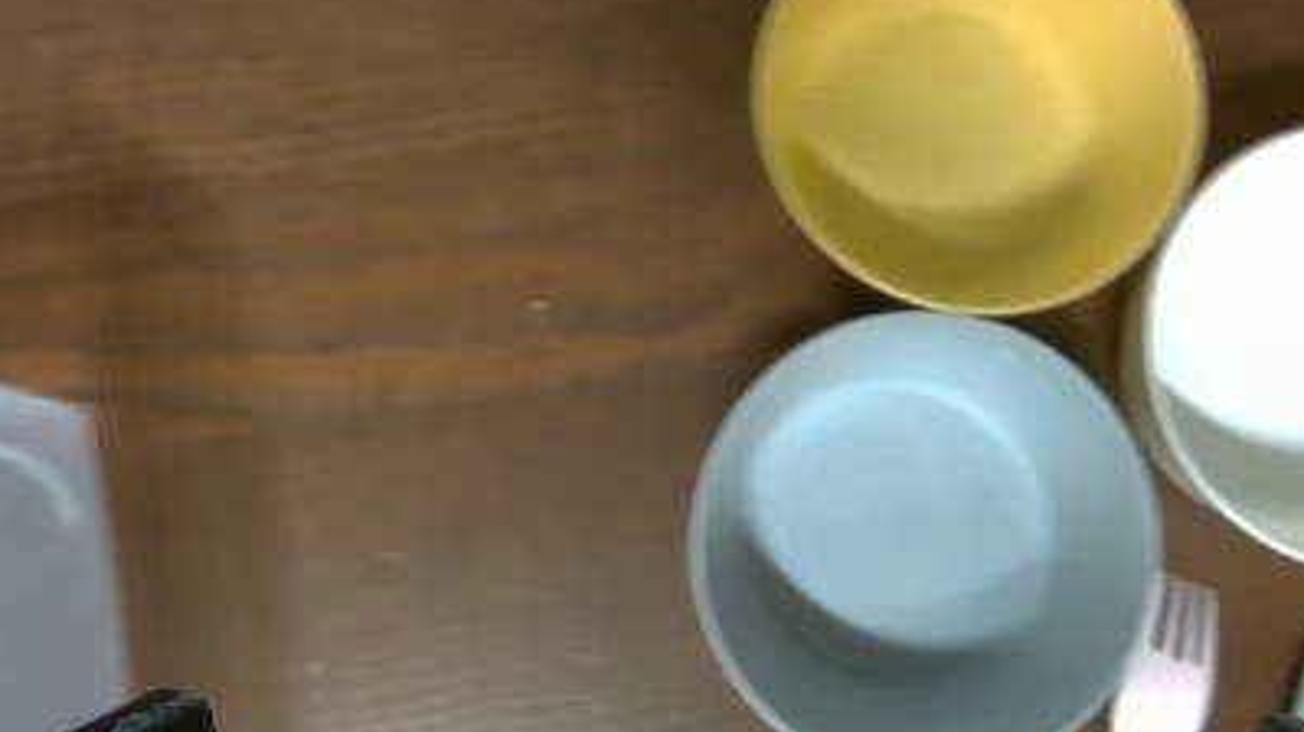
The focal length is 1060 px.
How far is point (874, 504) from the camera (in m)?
0.316
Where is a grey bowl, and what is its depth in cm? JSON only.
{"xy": [923, 544], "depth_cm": 31.5}
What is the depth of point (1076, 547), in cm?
30.5
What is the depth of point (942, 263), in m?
0.319
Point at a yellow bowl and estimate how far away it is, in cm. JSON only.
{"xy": [972, 63], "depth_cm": 32.8}
